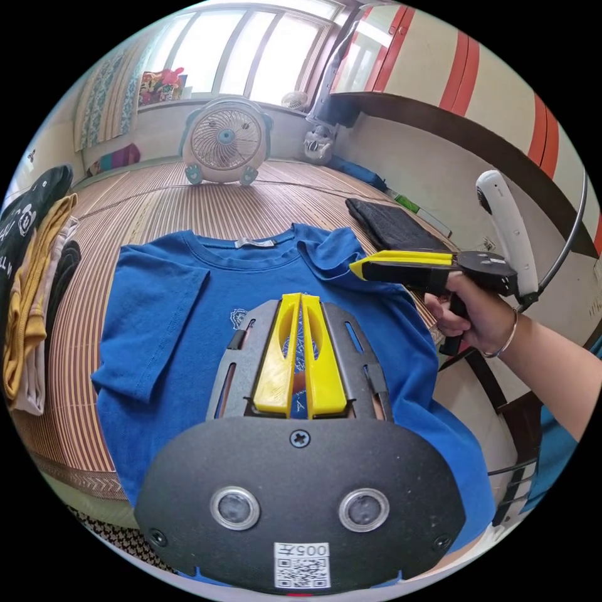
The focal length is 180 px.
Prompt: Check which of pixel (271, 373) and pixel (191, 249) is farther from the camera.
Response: pixel (191, 249)

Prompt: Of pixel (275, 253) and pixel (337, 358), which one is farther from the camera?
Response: pixel (275, 253)

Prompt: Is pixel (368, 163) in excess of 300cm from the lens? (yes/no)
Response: no

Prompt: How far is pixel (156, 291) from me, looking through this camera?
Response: 18.6cm

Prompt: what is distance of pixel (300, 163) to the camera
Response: 115.0cm

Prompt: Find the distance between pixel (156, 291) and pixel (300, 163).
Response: 148.7cm

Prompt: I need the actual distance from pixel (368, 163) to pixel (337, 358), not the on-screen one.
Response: 185.4cm

